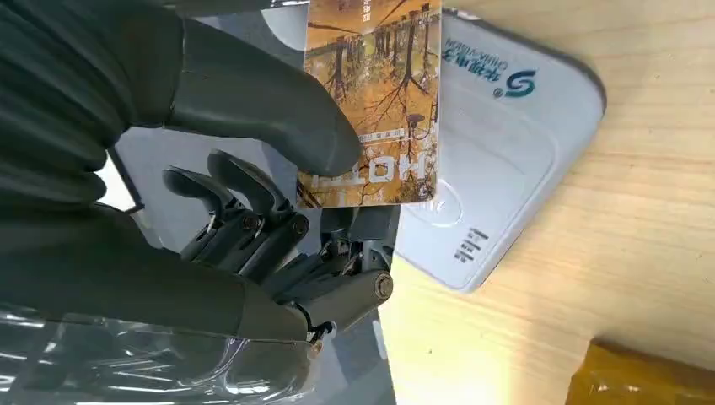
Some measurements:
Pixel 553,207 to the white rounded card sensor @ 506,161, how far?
47 millimetres

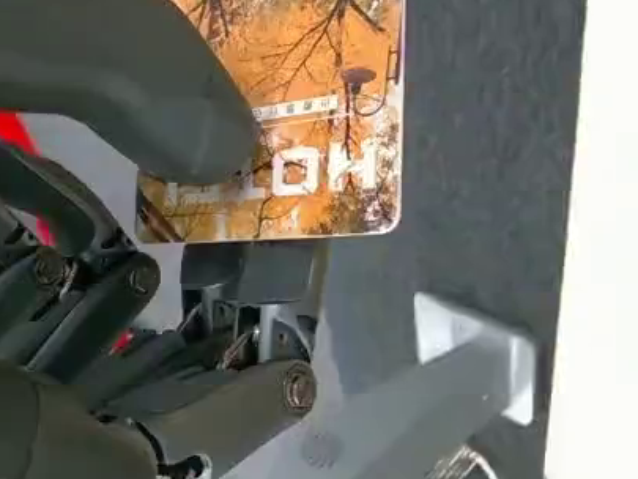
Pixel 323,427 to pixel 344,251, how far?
592 millimetres

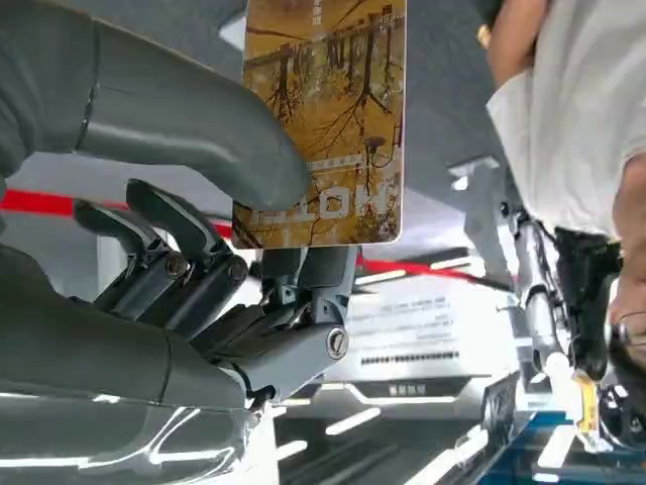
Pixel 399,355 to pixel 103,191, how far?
5979 millimetres

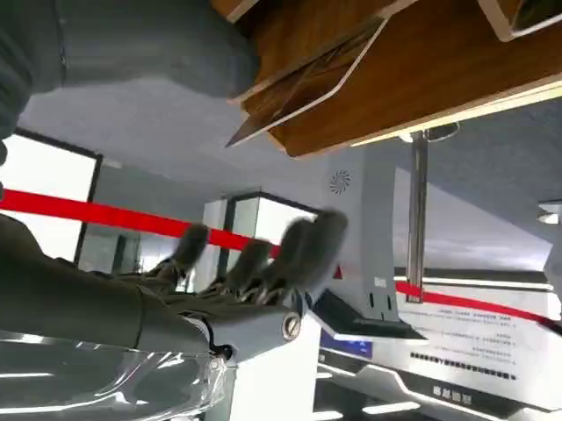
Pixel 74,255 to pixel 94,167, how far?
738 millimetres

